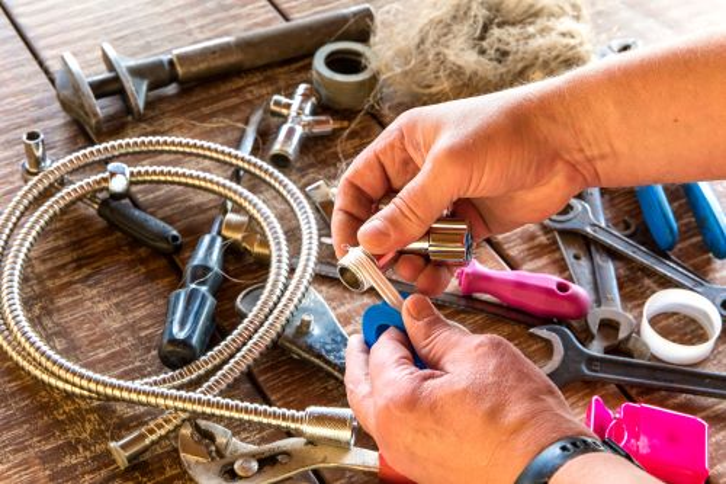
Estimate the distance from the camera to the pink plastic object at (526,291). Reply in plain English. The z-distance from the camera to the pink plastic object at (526,291) is 41.2 in.
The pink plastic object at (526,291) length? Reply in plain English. The span of the pink plastic object at (526,291) along its longest direction is 3.8 in.
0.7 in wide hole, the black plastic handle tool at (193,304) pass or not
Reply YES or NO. NO
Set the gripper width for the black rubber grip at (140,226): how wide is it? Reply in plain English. A grasp on the black rubber grip at (140,226) requires a jaw opening of about 0.8 in.
